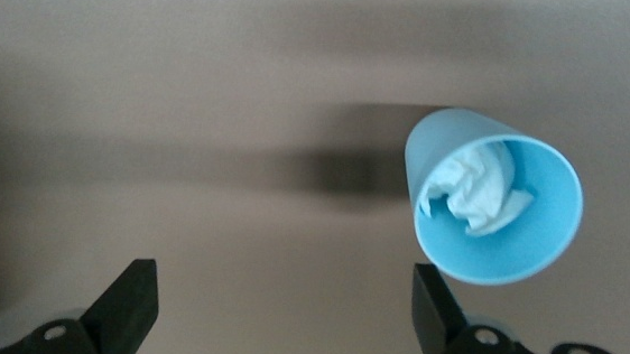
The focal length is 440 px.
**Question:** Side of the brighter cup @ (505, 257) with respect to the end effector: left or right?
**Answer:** To center on the brighter cup @ (505, 257), the arm must translate right.

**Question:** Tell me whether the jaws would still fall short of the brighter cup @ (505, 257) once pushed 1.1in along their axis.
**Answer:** Yes.

